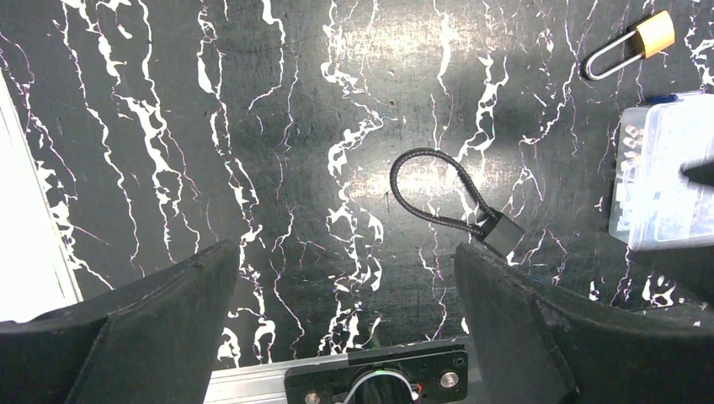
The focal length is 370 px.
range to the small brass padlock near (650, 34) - 30.2 centimetres
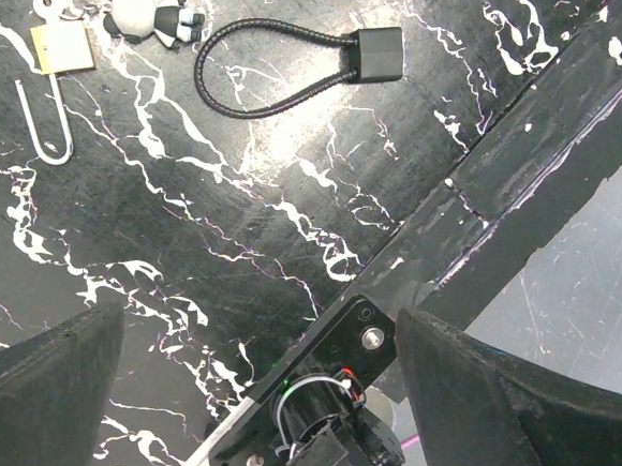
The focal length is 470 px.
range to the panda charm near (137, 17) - 27.0 centimetres
